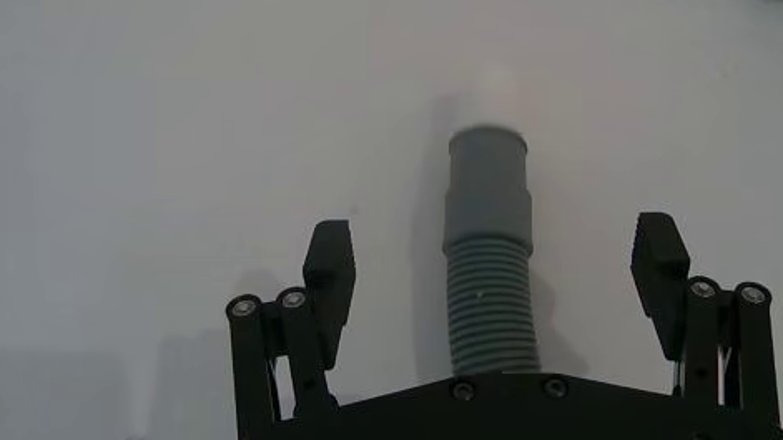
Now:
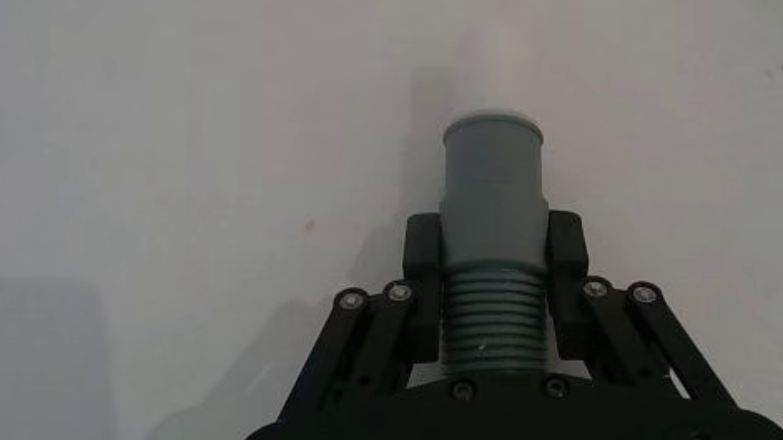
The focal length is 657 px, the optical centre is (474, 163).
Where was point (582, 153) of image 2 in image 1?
[565, 145]
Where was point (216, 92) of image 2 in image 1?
[276, 108]
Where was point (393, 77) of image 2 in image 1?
[413, 91]
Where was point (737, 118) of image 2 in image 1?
[694, 113]
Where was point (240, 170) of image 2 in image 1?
[296, 166]
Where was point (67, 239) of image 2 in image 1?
[168, 222]
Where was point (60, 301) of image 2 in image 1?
[165, 267]
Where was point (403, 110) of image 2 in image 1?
[421, 116]
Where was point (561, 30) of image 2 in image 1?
[548, 49]
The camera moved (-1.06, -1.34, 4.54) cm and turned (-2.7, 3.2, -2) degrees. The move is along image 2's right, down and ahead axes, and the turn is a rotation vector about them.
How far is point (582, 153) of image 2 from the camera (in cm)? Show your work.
Same point in image 1: (565, 145)
Lens distortion: small
Without the rotation = (565, 145) rotated by (2.7, -3.2, 2) degrees = (529, 117)
Parallax in x = 529 - 582 = -53 px
Pixels from centre = 529 - 474 = 55 px
Depth = (focal length * move right - pixels from centre * move ahead) / parallax = (657 * (-1.06) - 55 * 4.54) / (-53) = (-696.42 - 249.7) / (-53) = -946.12 / (-53) = 17.9 cm
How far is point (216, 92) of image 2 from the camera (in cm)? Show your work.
Same point in image 1: (276, 108)
Lens distortion: small
Without the rotation = (276, 108) rotated by (2.7, -3.2, 2) degrees = (237, 68)
Parallax in y = 68 - 92 = -24 px
Pixels from centre = 68 - 163 = -95 px
Depth = (focal length * move down - pixels from centre * move ahead) / parallax = (657 * (-1.34) - (-95) * 4.54) / (-24) = (-880.38 - (-431.3)) / (-24) = -449.08 / (-24) = 18.7 cm
